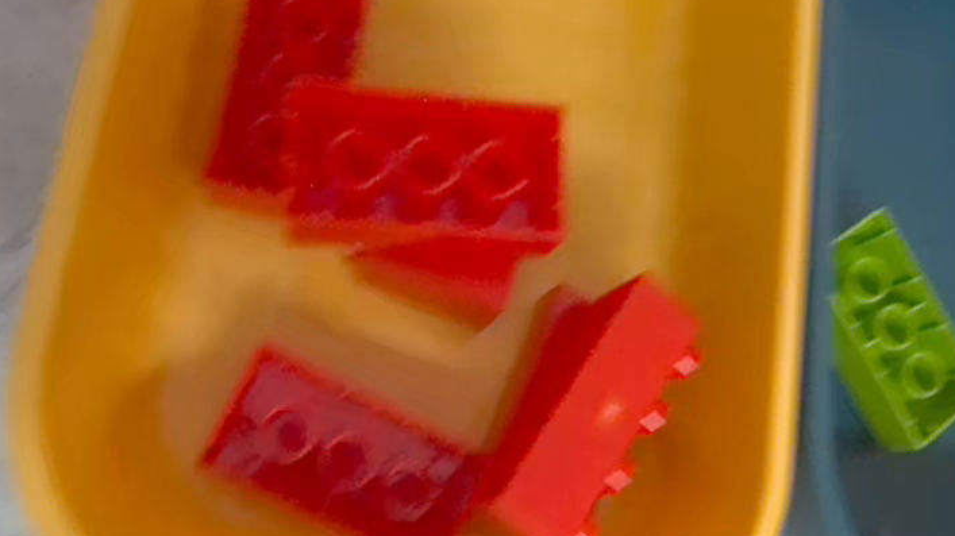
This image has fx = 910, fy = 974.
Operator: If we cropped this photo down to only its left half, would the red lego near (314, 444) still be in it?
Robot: yes
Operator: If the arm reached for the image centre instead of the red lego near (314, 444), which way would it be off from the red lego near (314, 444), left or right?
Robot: right
